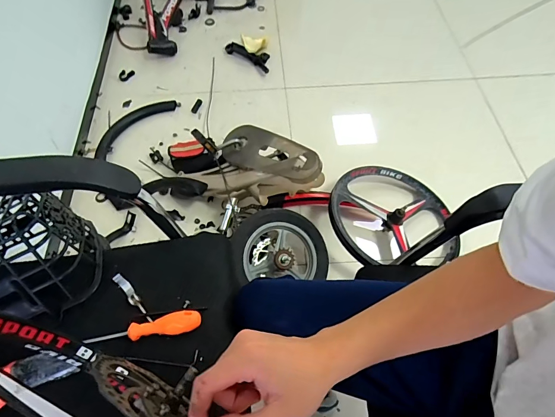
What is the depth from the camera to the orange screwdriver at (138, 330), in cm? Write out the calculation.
Opposite edges: (86, 343), (201, 315)
Real span across the line of sight ≈ 17.5 cm
Span in pixels = √((201 - 86)² + (343 - 315)²) = 118 px
Focal length ≈ 340 px
Distance = focal length × real span / span in pixels = 340 × 17.5 / 118 = 50.4 cm
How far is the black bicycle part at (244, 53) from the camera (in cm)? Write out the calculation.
Opposite edges: (225, 46), (268, 69)
Real span across the line of sight ≈ 21.4 cm
Span in pixels = √((268 - 225)² + (69 - 46)²) = 49 px
Distance = focal length × real span / span in pixels = 340 × 21.4 / 49 = 148.5 cm
